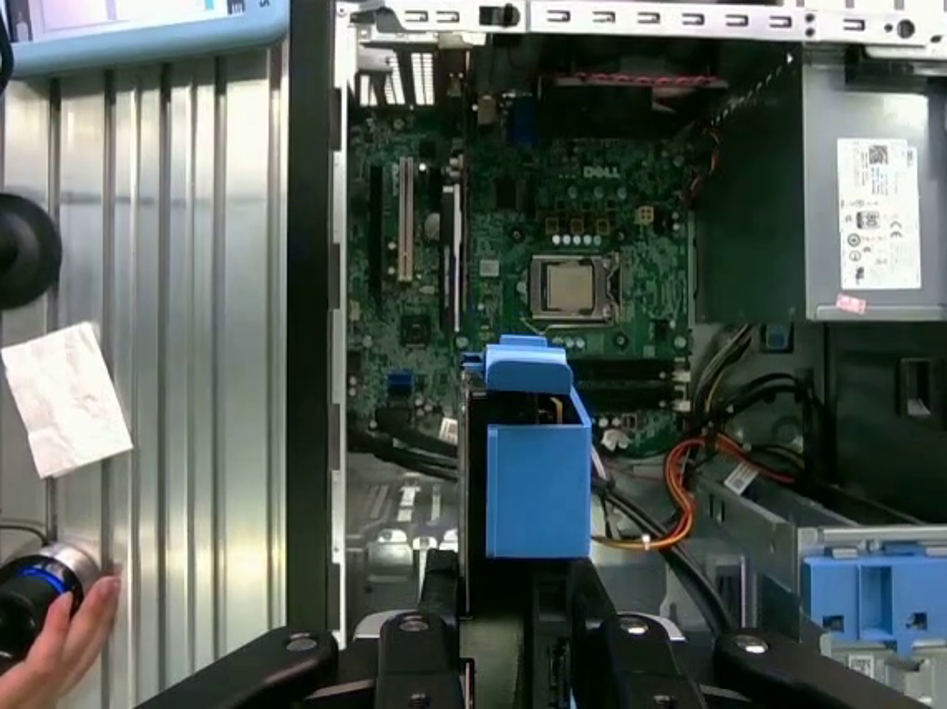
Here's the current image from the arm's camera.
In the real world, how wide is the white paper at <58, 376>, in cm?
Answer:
I'd put it at 6.8 cm.
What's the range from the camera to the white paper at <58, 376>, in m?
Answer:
0.462 m, roughly.
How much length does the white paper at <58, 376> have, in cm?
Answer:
9.6 cm end to end.
